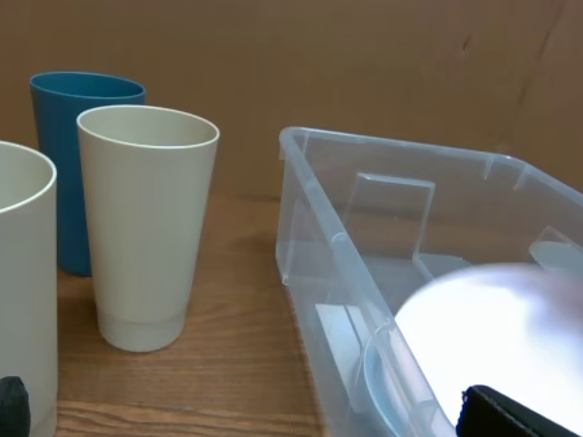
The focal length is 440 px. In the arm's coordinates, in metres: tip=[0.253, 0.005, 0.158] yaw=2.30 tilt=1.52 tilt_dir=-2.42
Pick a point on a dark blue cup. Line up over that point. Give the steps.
Dark blue cup: pixel (76, 99)
Where the gripper would land: below the picture
Gap right in the picture ~ -0.123 m
Gap up in the picture ~ 0.257 m
Picture right, in the arm's axes = (cos(yaw), sin(yaw)) = (cos(2.30), sin(2.30)) = (-0.666, 0.746)
Picture up, in the arm's axes = (-sin(yaw), cos(yaw)) = (-0.746, -0.666)
Move = gap right * picture right + gap up * picture up = -0.123 * (-0.666, 0.746) + 0.257 * (-0.746, -0.666) = (-0.110, -0.263) m
Goal = tip + move = (0.253, 0.005) + (-0.110, -0.263) = (0.143, -0.258) m
Distance to move = sqrt((-0.110)**2 + (-0.263)**2) = 0.285 m
Already lined up (within 0.02 m)? 0.285 >= 0.02, so no
